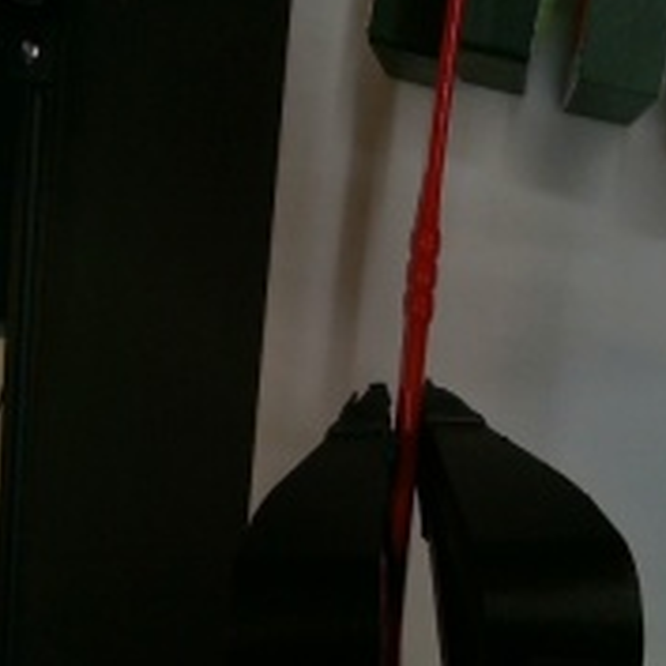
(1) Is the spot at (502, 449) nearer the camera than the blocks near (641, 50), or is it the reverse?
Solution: the spot at (502, 449)
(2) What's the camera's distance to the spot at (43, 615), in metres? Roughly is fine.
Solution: approx. 0.24 m
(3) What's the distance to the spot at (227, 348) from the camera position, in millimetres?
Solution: approx. 209 mm
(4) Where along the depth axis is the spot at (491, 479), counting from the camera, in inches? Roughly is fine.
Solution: approx. 3 in
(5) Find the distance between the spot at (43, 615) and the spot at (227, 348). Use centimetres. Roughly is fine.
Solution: approx. 12 cm
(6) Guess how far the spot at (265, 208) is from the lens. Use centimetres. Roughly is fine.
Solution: approx. 20 cm
